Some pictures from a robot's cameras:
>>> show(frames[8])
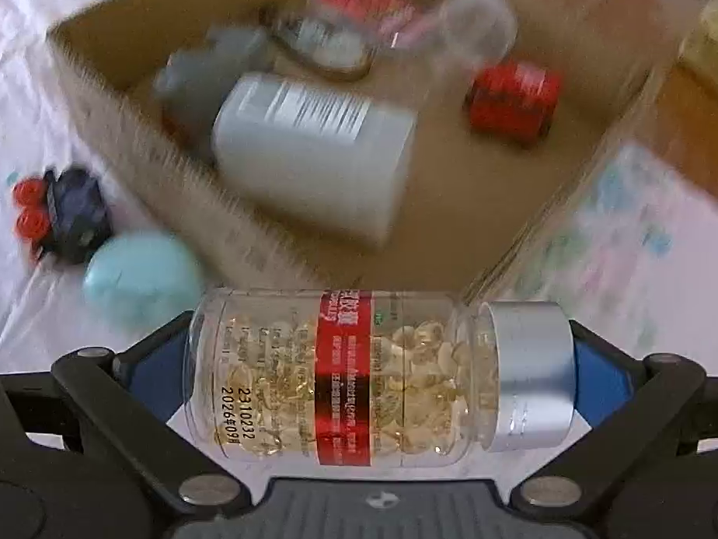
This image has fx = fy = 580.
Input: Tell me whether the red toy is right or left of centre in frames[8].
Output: right
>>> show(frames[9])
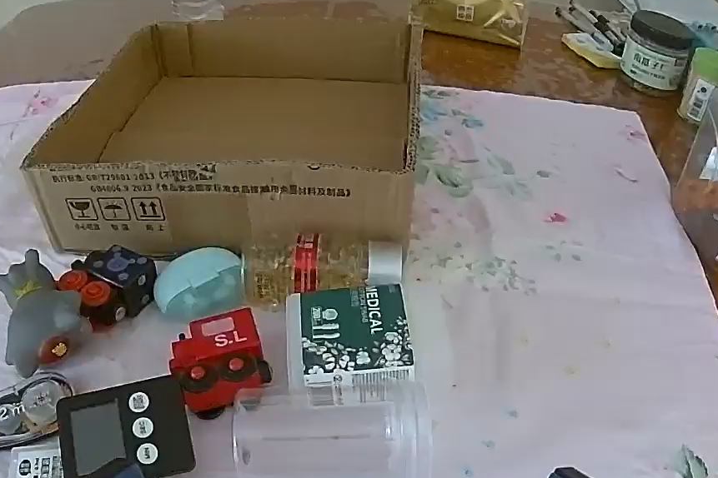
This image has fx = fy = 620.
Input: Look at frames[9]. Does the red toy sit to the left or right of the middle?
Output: left
